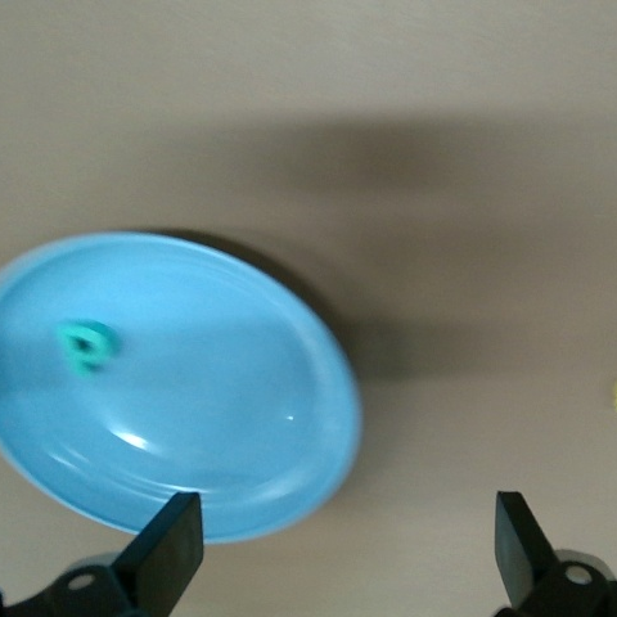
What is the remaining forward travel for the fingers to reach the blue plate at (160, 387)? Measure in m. 0.114 metres
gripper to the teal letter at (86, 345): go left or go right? Left
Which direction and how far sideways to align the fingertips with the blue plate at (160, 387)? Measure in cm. Left: 11.4 centimetres
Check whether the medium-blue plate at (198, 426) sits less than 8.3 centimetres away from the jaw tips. Nope
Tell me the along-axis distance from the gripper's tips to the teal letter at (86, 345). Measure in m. 0.099 metres
